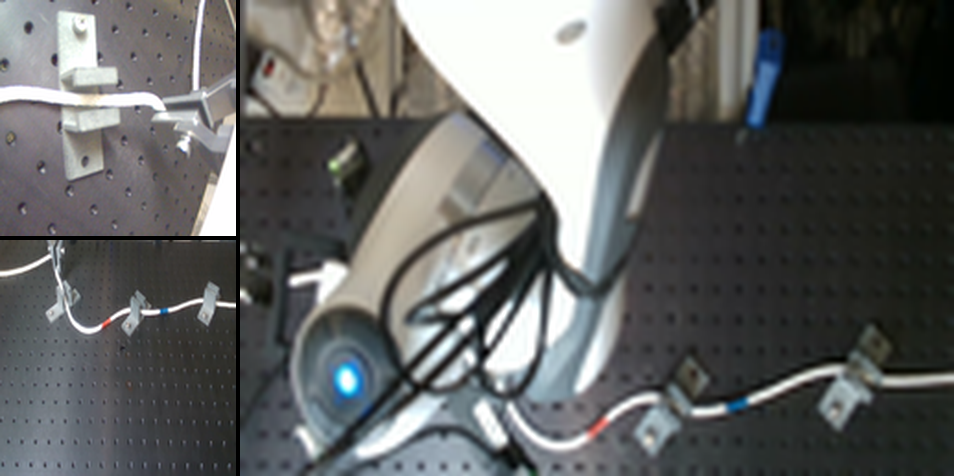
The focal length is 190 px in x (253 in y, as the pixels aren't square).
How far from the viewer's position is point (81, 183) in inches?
5.41

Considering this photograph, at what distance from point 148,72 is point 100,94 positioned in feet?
0.178

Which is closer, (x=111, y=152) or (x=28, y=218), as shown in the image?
(x=28, y=218)

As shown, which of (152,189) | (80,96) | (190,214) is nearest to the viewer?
(80,96)

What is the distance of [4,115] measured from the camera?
104mm

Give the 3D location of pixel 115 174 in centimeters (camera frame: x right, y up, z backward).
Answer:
(-0.4, -3.4, -15.6)

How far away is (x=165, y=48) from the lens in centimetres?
19.2

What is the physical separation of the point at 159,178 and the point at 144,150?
0.105 feet

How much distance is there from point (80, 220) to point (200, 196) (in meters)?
0.182

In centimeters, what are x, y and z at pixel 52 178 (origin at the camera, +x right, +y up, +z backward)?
(-4.5, -3.0, -12.4)

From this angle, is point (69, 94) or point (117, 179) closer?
point (69, 94)

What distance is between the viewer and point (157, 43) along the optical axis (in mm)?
185

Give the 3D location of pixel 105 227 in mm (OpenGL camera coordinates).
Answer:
(-11, -67, -151)

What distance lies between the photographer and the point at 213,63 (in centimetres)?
26.2

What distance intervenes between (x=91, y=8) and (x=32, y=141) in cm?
8.6

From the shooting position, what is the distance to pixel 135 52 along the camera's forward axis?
0.548 ft

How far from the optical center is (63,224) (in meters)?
0.128

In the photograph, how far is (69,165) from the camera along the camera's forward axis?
0.127m

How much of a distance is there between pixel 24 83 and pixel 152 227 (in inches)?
6.12

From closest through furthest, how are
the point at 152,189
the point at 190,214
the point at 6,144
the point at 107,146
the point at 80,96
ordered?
the point at 6,144 → the point at 80,96 → the point at 107,146 → the point at 152,189 → the point at 190,214

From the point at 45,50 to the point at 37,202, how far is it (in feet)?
0.249

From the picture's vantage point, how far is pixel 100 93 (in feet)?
0.482

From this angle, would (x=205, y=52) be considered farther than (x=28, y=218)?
Yes
